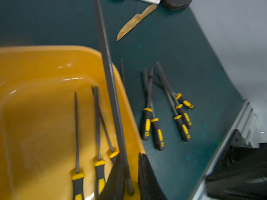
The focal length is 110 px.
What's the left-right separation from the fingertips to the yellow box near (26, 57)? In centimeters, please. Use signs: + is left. 12.2
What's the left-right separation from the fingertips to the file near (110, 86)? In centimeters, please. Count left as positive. 1.3
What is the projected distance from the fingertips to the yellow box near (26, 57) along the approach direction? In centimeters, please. 7.1
